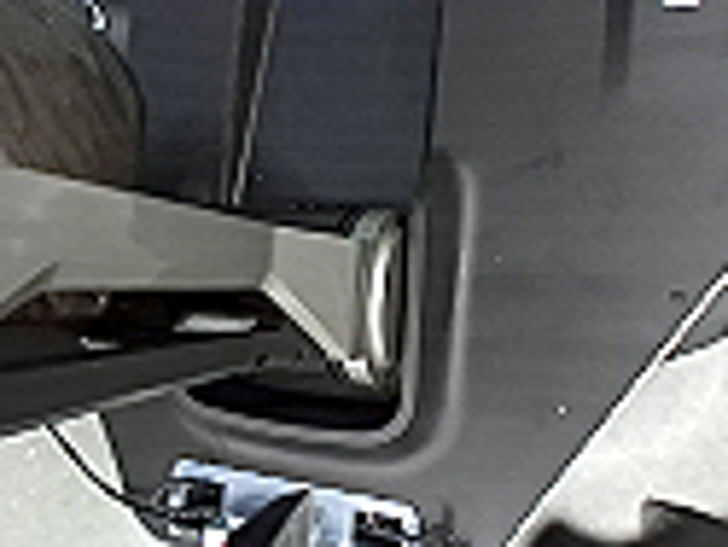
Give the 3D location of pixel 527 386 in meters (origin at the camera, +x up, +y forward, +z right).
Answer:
(-0.097, 0.441, 0.139)

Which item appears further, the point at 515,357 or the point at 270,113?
the point at 270,113

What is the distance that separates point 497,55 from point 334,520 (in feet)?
1.461

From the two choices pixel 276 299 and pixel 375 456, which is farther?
pixel 375 456

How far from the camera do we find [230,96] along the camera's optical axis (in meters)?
0.581

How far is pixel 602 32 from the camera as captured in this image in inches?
17.85

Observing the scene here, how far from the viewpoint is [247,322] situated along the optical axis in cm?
29.2

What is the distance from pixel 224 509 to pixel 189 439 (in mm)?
106

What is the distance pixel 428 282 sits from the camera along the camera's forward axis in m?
0.473

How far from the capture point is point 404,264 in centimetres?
44.2

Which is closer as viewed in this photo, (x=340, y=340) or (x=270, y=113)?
(x=340, y=340)

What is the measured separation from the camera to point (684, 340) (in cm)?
41.0

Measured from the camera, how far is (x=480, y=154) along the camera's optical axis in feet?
1.561

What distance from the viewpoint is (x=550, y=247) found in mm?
450

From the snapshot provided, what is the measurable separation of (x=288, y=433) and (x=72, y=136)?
0.927 ft

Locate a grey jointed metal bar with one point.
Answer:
(195, 241)

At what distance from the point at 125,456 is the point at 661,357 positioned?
534 mm

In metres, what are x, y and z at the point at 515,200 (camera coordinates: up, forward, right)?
(0.065, 0.463, 0.135)
